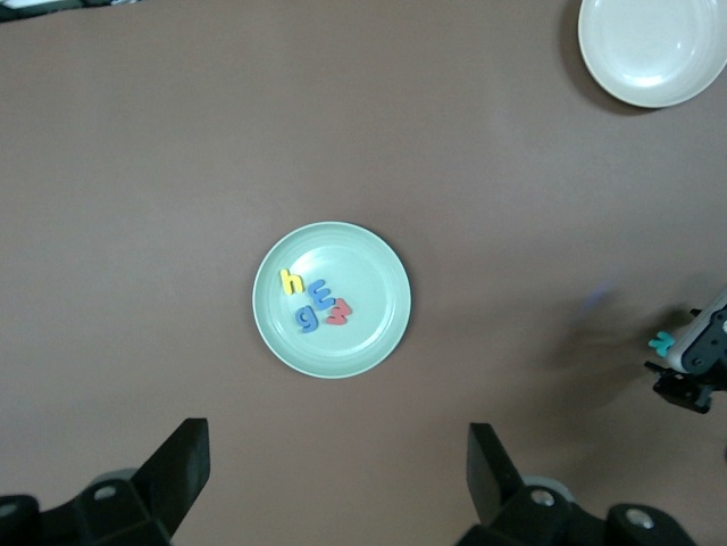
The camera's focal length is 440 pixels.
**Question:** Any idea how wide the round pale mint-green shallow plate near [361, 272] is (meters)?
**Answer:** 0.200

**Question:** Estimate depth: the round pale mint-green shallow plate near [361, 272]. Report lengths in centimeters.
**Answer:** 57.4

